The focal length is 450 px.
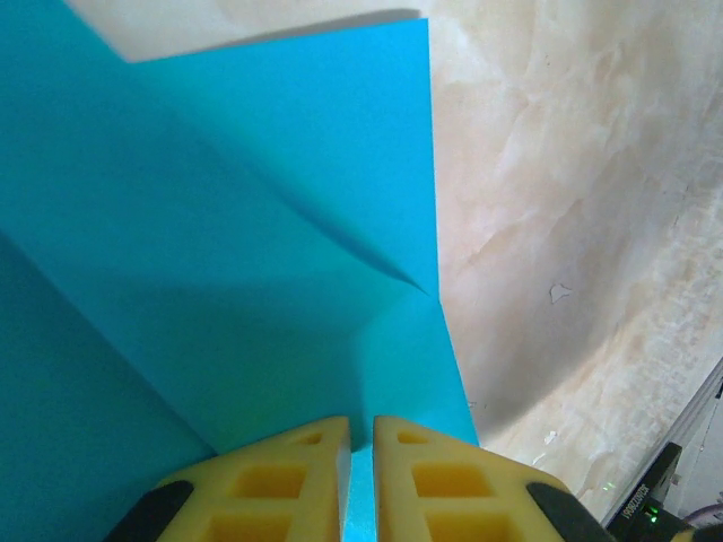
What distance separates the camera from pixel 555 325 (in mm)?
151

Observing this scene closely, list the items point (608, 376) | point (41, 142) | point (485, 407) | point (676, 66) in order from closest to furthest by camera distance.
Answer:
point (41, 142) < point (485, 407) < point (676, 66) < point (608, 376)

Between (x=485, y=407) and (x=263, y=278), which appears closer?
(x=263, y=278)

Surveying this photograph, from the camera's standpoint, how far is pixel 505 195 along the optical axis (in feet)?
0.35

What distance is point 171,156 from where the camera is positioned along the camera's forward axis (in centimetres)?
5.6

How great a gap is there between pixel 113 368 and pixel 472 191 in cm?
7.7

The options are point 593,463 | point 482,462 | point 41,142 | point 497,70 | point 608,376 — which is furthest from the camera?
point 593,463

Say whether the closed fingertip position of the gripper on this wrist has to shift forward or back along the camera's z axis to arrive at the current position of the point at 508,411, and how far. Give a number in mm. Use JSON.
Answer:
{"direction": "forward", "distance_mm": 53}

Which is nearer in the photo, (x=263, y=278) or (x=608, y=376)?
(x=263, y=278)

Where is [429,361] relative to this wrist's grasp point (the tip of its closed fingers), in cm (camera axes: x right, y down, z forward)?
(1.7, -1.3, 1.3)

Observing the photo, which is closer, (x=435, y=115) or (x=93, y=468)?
(x=93, y=468)

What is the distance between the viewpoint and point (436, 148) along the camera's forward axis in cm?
8.7

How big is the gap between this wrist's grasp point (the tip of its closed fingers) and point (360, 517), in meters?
0.03

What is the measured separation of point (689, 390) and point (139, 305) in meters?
0.48

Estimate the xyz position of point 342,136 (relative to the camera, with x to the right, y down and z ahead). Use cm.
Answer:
(-0.2, -2.2, 7.1)

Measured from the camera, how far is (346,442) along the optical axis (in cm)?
8.6

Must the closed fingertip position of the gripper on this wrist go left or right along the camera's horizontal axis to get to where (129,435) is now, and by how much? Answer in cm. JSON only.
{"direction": "left", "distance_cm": 3.4}

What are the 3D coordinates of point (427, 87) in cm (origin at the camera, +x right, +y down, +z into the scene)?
(1.3, -3.3, 7.9)

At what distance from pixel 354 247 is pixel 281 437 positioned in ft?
0.12

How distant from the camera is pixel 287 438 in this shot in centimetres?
7.8

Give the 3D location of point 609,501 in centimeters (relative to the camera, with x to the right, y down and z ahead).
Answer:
(17.8, 15.8, 30.5)

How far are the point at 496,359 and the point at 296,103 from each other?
0.316ft

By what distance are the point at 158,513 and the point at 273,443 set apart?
23 mm

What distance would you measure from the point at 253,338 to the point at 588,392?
0.585ft

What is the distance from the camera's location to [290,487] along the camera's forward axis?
0.07 meters

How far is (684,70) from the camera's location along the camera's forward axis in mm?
161

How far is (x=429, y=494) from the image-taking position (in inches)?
2.83
